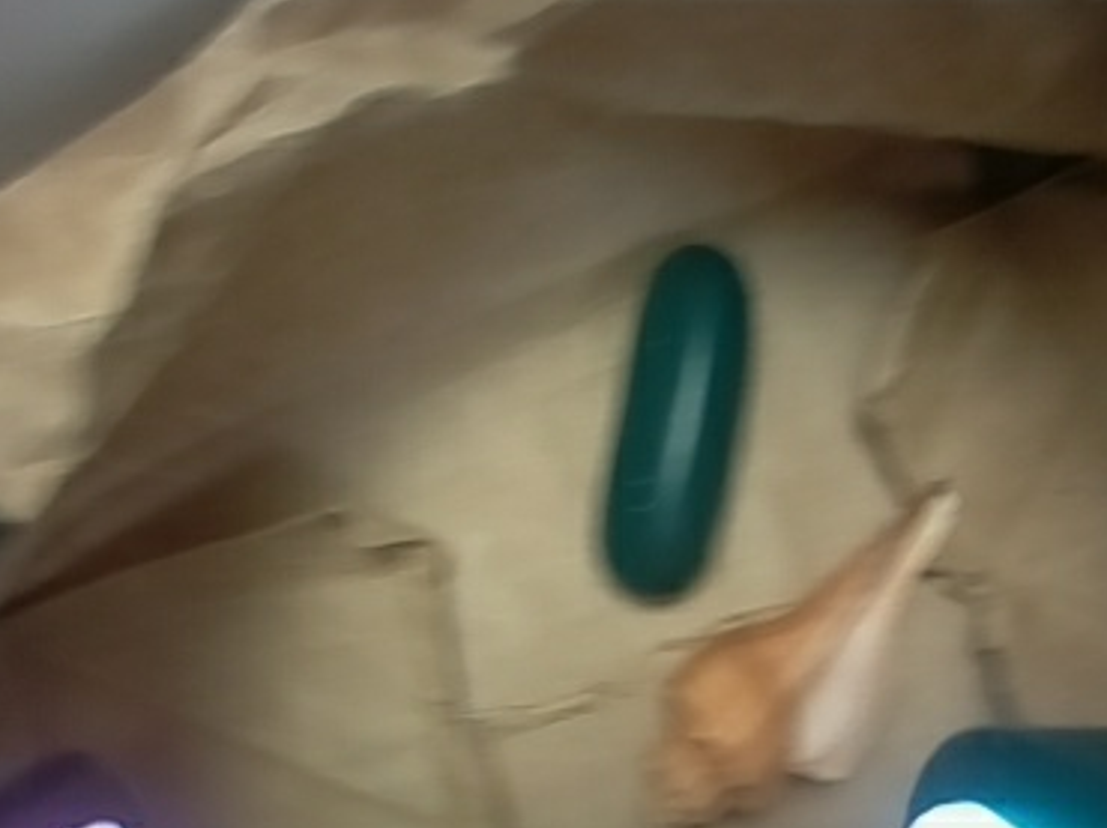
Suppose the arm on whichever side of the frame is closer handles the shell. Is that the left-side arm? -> No.
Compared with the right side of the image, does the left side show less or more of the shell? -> Less.
